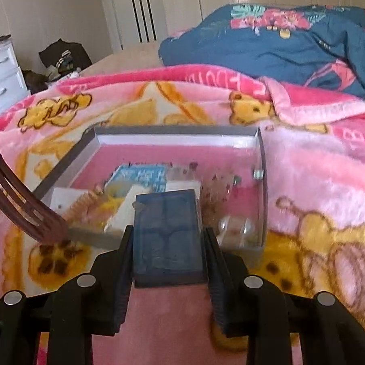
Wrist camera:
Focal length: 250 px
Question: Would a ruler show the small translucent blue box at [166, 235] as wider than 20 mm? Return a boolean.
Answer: true

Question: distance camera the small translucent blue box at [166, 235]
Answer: It's roughly 105 mm from the lens.

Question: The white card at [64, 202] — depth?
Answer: I'd say 328 mm.

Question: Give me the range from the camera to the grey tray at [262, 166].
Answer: The camera is 313 mm from the grey tray at [262, 166].

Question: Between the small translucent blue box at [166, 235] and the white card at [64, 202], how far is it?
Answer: Best guess: 268 mm.

